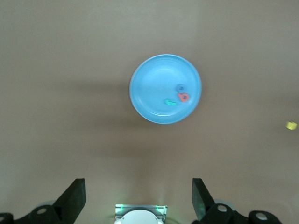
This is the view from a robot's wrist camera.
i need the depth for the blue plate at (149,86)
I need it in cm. 51.5
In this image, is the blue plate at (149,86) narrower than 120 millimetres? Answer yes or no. No.
